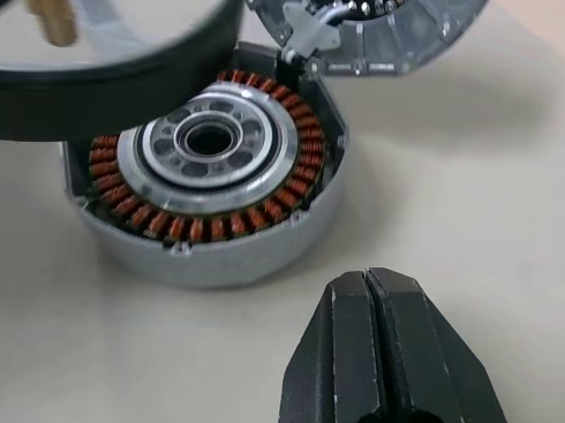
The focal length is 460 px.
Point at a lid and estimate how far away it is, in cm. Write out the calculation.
Location: (358, 17)
Endpoints: (260, 17), (475, 17)
Size in pixels = 475 - 260 = 215 px
Physical size ≈ 7.3 cm
Distance = focal length * physical size / size in pixels = 460 * 7.3 / 215 = 15.6 cm
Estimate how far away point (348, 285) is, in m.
0.085
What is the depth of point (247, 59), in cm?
16.6
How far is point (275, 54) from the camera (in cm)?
16.5
